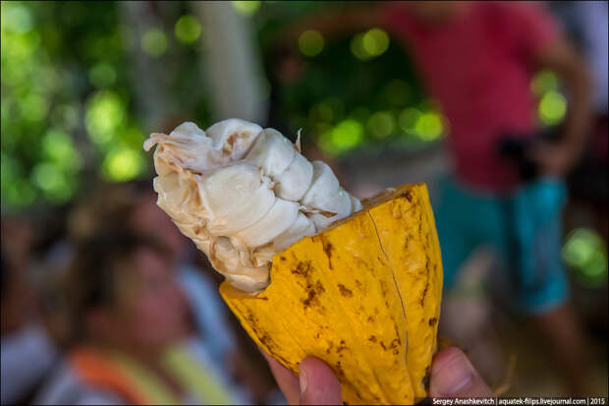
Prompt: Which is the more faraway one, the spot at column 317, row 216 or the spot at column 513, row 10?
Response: the spot at column 513, row 10

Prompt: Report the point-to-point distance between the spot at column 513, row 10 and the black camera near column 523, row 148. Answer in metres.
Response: 0.34 metres

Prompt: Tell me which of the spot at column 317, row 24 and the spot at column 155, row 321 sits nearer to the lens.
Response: the spot at column 155, row 321

